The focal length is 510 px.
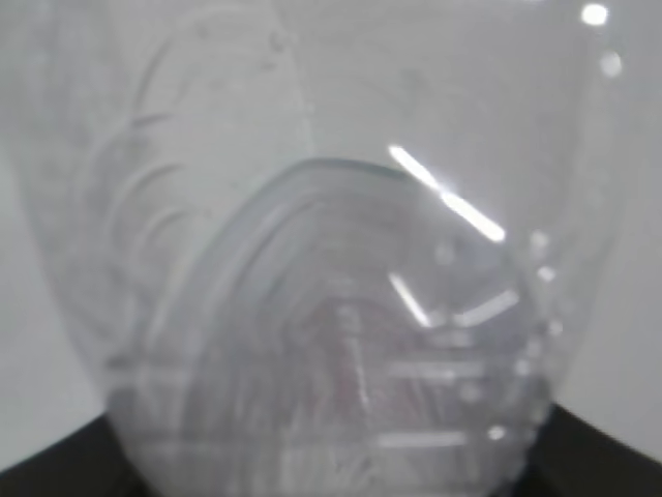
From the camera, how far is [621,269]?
29.4cm

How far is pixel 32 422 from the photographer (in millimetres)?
259

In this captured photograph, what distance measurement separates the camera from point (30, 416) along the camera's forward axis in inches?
10.21

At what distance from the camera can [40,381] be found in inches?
10.38

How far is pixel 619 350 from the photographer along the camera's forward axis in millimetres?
284

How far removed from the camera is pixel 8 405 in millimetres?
252

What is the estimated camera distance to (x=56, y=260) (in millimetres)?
263
